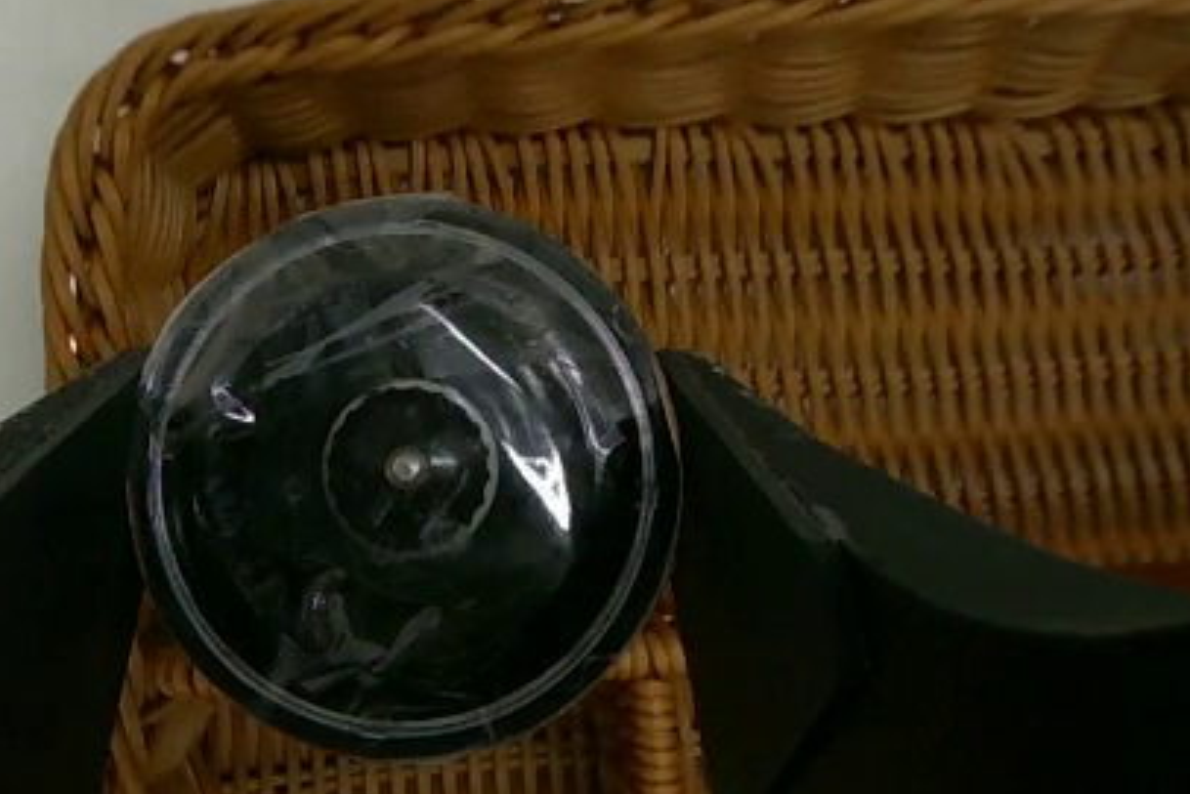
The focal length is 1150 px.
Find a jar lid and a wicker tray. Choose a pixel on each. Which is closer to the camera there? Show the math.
Jar lid: at (411, 481), depth ~ 12.1 cm
Wicker tray: at (1030, 206), depth ~ 26.5 cm
Compare the depths: 12.1 < 26.5
Closer to the camera: jar lid
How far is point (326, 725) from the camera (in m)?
0.123
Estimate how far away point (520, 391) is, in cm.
12.3
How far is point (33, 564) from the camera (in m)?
0.102
